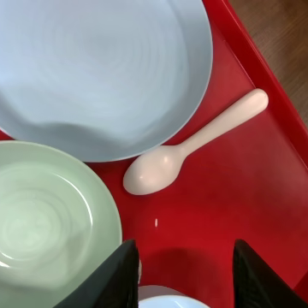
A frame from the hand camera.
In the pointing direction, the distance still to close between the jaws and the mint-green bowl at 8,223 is 81 mm.
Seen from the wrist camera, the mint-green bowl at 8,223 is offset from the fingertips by 125 mm to the left.
